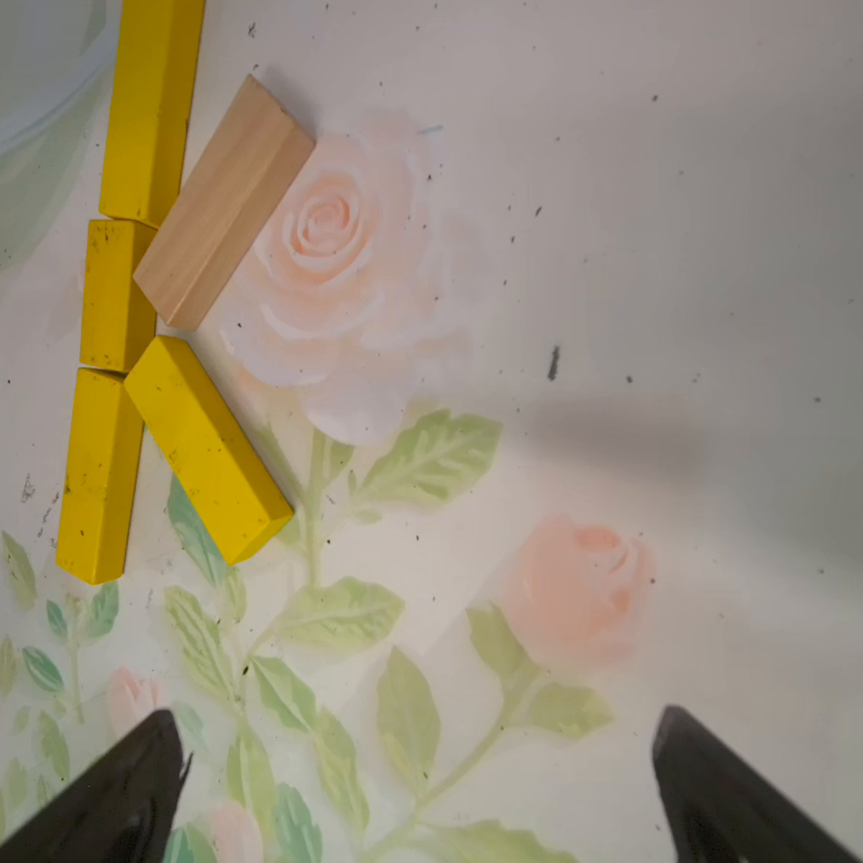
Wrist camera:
distance left right from fingers to the shorter yellow block seen at <224, 477>?
Answer:
0.077 metres left.
